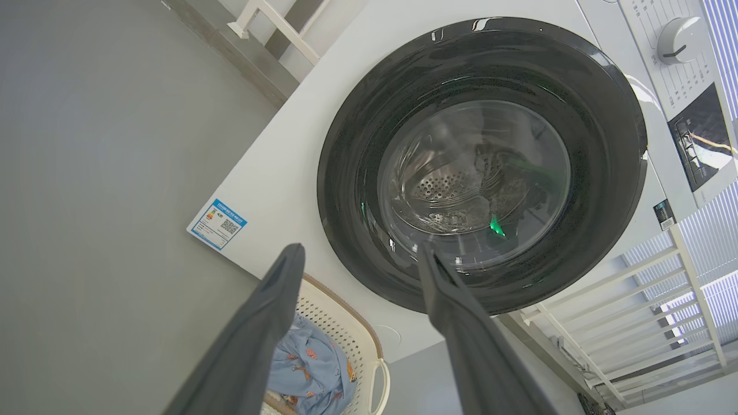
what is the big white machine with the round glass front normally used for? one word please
washing
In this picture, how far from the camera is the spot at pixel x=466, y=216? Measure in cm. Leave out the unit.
52.2
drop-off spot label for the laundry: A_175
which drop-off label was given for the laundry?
the drop-off label given for the laundry is A_175.
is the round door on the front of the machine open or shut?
the round door looks shut.
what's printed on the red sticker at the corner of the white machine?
the sticker at the corner is actually mostly blue and white, not red, and it has a square code on it.
